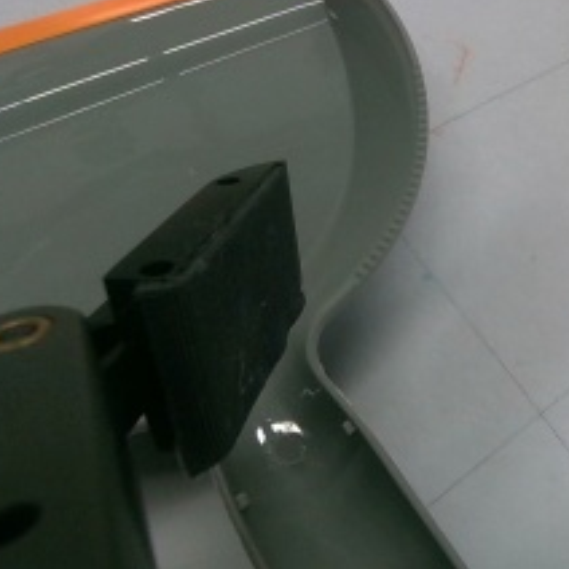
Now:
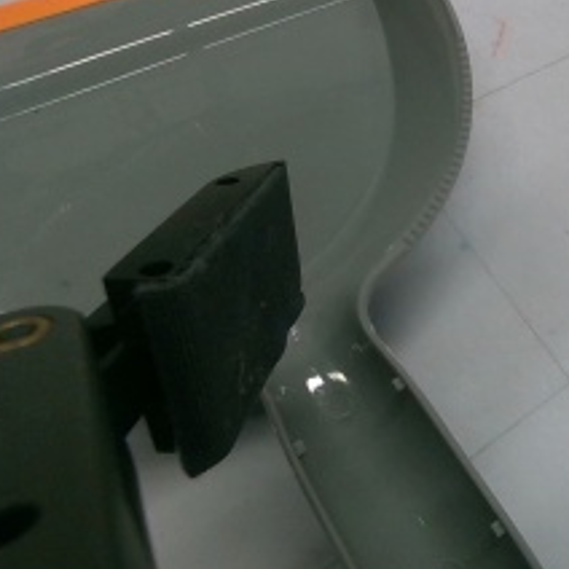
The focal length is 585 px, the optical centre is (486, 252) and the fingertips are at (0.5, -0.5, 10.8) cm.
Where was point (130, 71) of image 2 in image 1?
[109, 97]
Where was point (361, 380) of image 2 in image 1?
[311, 426]
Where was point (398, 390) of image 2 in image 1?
[349, 434]
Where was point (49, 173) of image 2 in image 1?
[26, 204]
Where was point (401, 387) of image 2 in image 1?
[351, 431]
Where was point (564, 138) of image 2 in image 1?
[529, 162]
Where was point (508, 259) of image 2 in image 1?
[473, 288]
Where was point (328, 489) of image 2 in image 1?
[272, 544]
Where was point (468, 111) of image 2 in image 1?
[428, 138]
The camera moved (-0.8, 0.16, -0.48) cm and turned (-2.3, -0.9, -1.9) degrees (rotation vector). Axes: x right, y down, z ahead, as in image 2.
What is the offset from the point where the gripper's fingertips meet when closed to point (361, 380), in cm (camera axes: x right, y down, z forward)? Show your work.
Match in image 1: (311, 426)
Lens distortion: small
Without the rotation = (311, 426) rotated by (2.3, 0.9, 1.9) degrees = (318, 394)
Parallax in x = 318 − 361 = -43 px
Pixels from centre = 318 − 486 = -168 px
Depth = (focal length × move right − pixels from centre × move ahead) / parallax = (585 × (-0.8) − (-168) × (-0.48)) / (-43) = (-468 − 80.64) / (-43) = -548.64 / (-43) = 12.8 cm
Right of the camera = (x − centre x) × depth / focal length = (361 − 486) × 12.8 / 585 = -2.7 cm
Down from the camera = (y − centre y) × depth / focal length = (380 − 252) × 12.8 / 585 = 2.8 cm
Offset = (right, down, depth) − fingertips = (-2.7, 2.8, 12.8) − (0.5, -0.5, 10.8) = (-3.2, 3.3, 2.0) cm
If I closed now, would that point be between the fingertips? no
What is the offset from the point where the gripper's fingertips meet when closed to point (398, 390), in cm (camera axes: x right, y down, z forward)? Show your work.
Match in image 1: (349, 434)
Lens distortion: small
Without the rotation = (349, 434) rotated by (2.3, 0.9, 1.9) degrees = (355, 404)
Parallax in x = 355 − 398 = -43 px
Pixels from centre = 355 − 486 = -131 px
Depth = (focal length × move right − pixels from centre × move ahead) / parallax = (585 × (-0.8) − (-131) × (-0.48)) / (-43) = (-468 − 62.88) / (-43) = -530.88 / (-43) = 12.3 cm
Right of the camera = (x − centre x) × depth / focal length = (398 − 486) × 12.3 / 585 = -1.9 cm
Down from the camera = (y − centre y) × depth / focal length = (390 − 252) × 12.3 / 585 = 2.9 cm
Offset = (right, down, depth) − fingertips = (-1.9, 2.9, 12.3) − (0.5, -0.5, 10.8) = (-2.4, 3.4, 1.5) cm
If I closed now, would that point be between the fingertips? no
